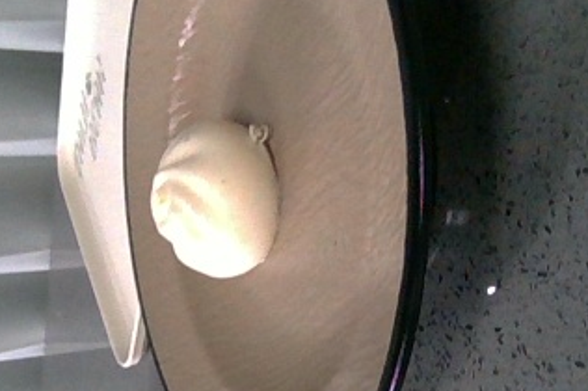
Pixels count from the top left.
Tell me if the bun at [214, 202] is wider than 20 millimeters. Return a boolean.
true

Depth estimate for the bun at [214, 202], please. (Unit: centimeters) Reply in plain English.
Looking through the camera, the bun at [214, 202] is about 25.3 centimeters away.

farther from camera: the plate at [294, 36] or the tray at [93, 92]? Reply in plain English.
Between the plate at [294, 36] and the tray at [93, 92], the more distant from the lens is the tray.

